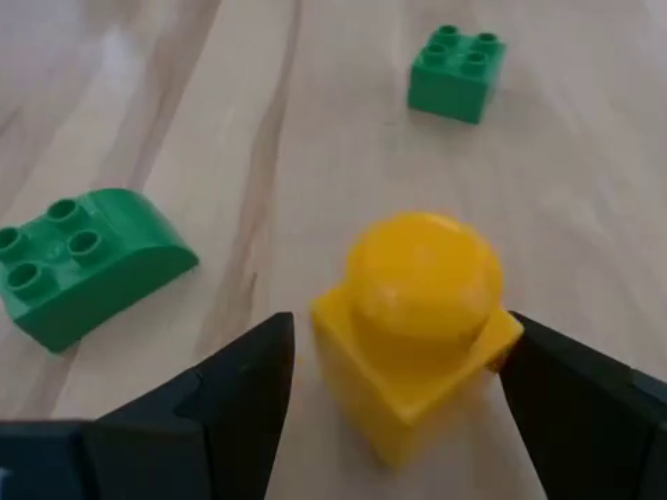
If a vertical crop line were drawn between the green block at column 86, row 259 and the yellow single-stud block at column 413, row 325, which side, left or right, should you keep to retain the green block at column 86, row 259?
left

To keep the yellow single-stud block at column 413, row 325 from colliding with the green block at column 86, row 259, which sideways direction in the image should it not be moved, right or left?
left

